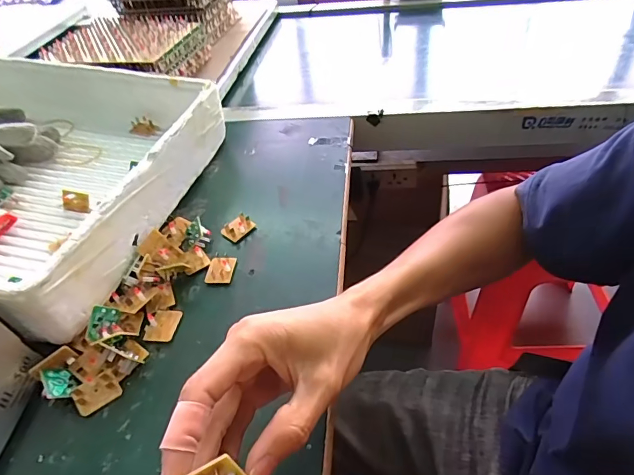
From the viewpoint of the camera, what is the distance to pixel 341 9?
909 millimetres

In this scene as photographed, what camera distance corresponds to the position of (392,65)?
1089 millimetres

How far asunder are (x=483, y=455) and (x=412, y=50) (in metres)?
0.921

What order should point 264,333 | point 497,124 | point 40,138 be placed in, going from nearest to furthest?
point 264,333 → point 40,138 → point 497,124

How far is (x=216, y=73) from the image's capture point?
0.659 metres

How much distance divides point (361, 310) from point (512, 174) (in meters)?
0.727

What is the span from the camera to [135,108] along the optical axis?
1.818ft

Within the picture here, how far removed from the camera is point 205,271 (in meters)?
0.418

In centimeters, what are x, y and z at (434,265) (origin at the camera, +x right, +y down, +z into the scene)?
(9.4, 2.2, 32.8)

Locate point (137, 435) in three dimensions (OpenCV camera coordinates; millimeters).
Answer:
(-129, 143, 318)

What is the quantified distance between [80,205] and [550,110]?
1.887 feet

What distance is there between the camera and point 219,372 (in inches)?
8.51

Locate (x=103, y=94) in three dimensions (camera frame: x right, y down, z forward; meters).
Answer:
(-0.263, -0.178, 0.551)

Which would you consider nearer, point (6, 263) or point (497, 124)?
point (6, 263)

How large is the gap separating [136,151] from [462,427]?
0.500m

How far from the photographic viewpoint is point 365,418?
511 millimetres

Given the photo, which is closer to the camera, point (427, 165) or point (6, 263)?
point (6, 263)

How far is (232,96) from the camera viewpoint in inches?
27.71

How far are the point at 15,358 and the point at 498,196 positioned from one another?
417 millimetres

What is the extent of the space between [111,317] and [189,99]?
0.279 meters

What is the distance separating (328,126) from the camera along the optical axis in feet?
1.839

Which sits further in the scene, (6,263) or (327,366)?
(6,263)

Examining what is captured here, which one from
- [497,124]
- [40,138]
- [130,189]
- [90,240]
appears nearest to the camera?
[90,240]
